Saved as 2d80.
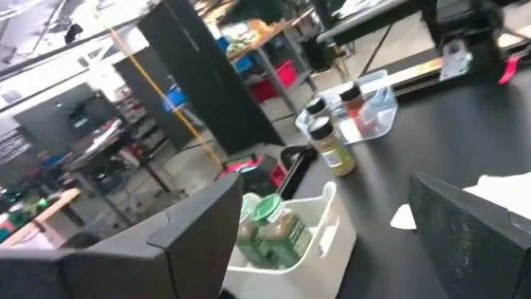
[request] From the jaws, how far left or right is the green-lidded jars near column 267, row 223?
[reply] left by 4.8 centimetres
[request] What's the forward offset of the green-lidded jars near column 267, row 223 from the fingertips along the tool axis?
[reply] 21.4 centimetres
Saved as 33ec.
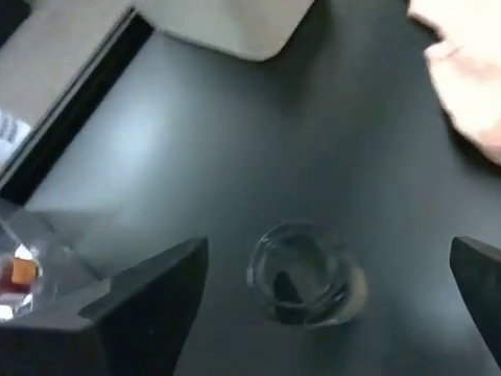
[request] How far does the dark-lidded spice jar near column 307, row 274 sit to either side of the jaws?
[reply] left by 0.7 centimetres
